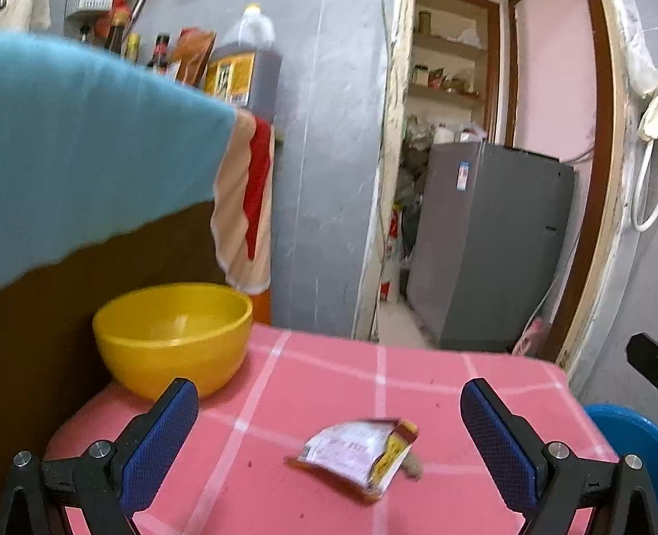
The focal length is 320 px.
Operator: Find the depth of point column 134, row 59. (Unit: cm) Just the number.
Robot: 49
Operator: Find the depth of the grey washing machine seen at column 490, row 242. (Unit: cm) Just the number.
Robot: 105
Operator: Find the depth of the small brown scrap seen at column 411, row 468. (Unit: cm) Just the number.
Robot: 19
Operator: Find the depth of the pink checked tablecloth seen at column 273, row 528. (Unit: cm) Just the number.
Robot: 13
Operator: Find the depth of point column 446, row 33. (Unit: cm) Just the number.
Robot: 155
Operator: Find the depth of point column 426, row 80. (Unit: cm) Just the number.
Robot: 167
